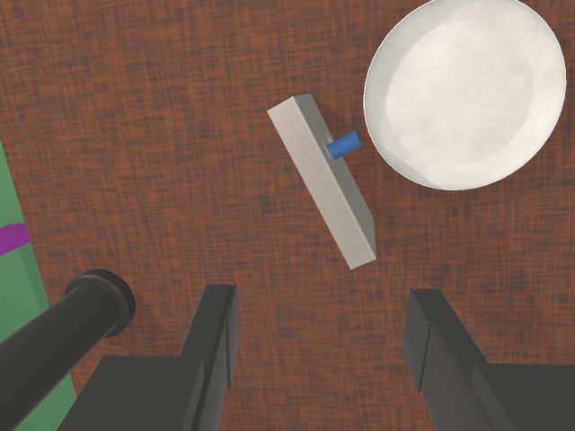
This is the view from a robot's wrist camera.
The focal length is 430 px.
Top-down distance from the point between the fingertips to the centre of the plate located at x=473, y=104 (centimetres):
11 cm
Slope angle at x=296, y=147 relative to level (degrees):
0°
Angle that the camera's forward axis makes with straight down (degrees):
19°
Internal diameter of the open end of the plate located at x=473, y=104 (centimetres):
18 cm
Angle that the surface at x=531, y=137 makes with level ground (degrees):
26°
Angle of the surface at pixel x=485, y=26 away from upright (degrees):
88°
